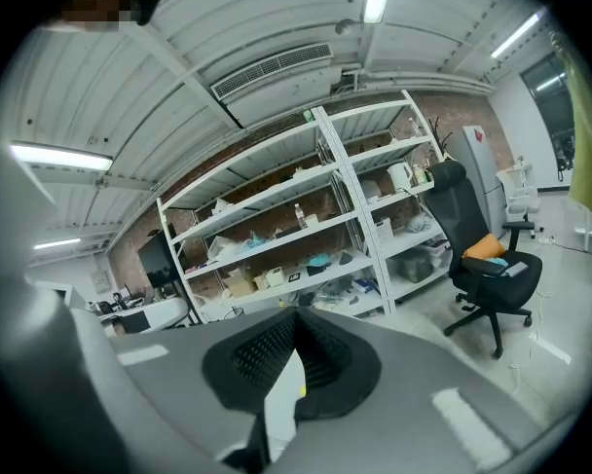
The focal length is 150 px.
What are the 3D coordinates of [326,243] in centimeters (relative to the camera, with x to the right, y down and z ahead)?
(36.0, 8.0, 170.8)

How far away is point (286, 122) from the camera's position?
1.609 meters

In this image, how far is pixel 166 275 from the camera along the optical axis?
1.644 metres

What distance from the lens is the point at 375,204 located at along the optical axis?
103.1cm

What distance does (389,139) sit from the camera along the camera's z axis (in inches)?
57.15

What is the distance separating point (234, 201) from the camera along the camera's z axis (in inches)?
70.72

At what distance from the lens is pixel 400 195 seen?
0.992m

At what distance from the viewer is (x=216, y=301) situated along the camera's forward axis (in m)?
1.510

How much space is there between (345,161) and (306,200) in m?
0.728

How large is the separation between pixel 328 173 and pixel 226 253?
1.181m

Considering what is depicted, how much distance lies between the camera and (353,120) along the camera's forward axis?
1093mm

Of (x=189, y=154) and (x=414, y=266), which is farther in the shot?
(x=189, y=154)

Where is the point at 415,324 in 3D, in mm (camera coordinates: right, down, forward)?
(907, 671, 844)

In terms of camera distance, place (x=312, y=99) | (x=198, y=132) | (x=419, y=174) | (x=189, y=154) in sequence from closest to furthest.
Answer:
1. (x=419, y=174)
2. (x=312, y=99)
3. (x=198, y=132)
4. (x=189, y=154)

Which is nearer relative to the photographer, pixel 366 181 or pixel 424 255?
pixel 424 255

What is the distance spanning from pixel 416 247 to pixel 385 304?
2.081ft

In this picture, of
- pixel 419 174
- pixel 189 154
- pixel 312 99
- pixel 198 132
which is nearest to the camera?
pixel 419 174

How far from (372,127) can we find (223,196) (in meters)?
1.995

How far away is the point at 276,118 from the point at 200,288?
2.731 m

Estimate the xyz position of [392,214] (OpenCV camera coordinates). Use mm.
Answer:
(1167, -269, 1580)

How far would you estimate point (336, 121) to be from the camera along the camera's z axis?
41.64 inches

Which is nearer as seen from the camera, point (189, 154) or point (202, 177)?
point (202, 177)

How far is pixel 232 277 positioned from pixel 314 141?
1.566 metres
